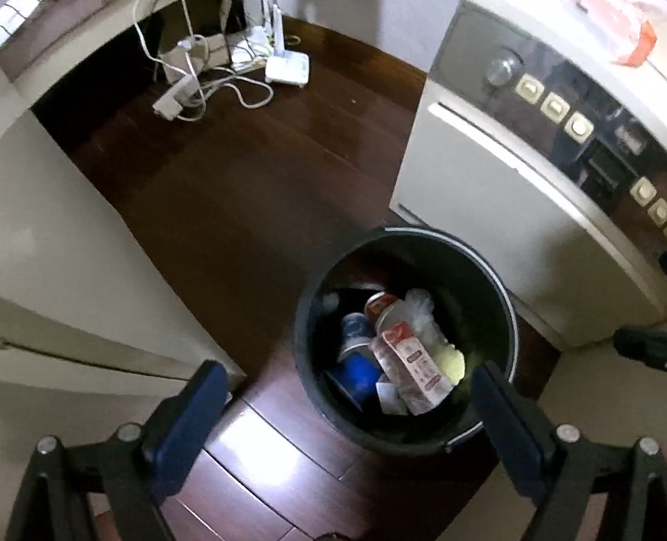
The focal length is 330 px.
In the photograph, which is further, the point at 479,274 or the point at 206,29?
the point at 206,29

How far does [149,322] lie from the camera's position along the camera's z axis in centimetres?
28.4

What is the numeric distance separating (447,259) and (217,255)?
42.7 cm

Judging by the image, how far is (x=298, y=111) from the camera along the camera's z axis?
0.74 m

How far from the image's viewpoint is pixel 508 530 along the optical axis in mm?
294

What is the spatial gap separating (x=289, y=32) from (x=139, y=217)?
749 mm

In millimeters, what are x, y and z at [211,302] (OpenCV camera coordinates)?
(-224, 58, 570)

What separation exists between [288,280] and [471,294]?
0.33 metres

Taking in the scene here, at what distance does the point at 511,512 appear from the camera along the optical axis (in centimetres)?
32.2

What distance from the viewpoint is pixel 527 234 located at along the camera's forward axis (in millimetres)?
393

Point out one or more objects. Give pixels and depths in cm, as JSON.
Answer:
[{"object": "trash bin", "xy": [494, 286], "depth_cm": 33.3}, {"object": "wood floor", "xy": [270, 452], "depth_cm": 48.1}]

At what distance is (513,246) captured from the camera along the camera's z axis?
1.426 feet

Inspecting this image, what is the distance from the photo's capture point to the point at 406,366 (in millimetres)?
368

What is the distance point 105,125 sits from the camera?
0.74 meters

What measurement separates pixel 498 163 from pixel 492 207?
0.271ft

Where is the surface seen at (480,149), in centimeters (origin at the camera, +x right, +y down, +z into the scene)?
(17.6, -14.7, 34.7)

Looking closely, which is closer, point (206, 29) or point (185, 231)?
point (185, 231)

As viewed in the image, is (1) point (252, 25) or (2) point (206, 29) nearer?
(2) point (206, 29)
